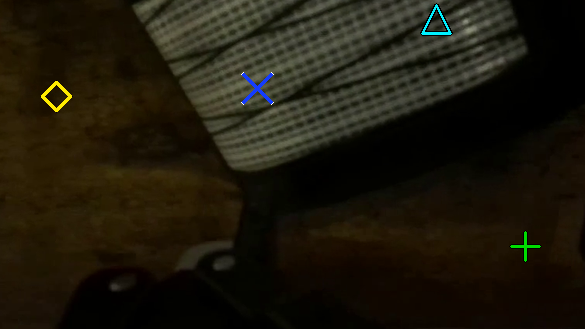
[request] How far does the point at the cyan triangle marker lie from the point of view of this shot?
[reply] 13.6 centimeters
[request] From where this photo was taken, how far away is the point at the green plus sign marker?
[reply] 19.5 centimeters
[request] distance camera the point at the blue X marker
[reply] 15.5 centimeters
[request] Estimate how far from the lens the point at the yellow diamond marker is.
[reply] 20.8 centimeters
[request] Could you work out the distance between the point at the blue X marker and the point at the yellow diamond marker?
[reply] 9.1 centimeters
